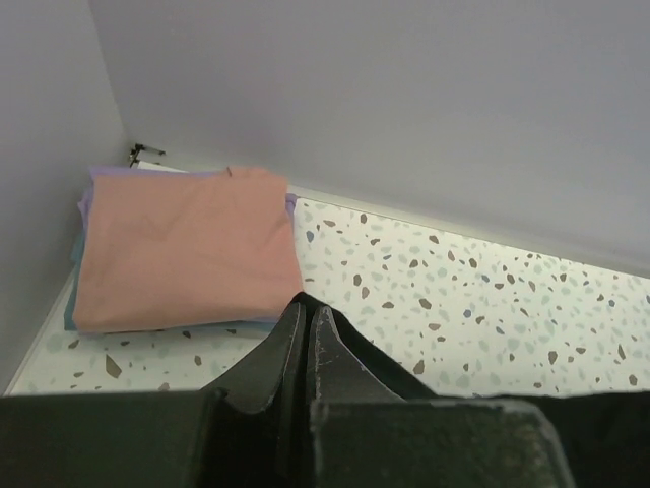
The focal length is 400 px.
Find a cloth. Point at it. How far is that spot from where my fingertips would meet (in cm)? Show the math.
Where the fingertips would meet: pixel (309, 312), depth ≈ 14.8 cm
Cloth: pixel (190, 249), depth ≈ 47.4 cm
Ahead = object depth - fingertip depth = 47.4 - 14.8 = 32.6 cm
Right of the fingertips ≈ -16.1 cm
Down from the fingertips ≈ -2.2 cm
Straight-line distance = sqrt(ahead^2 + right^2 + down^2) = sqrt(32.6^2 + (-16.1)^2 + (-2.2)^2) = 36.4 cm
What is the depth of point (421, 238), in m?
0.683
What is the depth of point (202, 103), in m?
0.582
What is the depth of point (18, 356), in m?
0.458
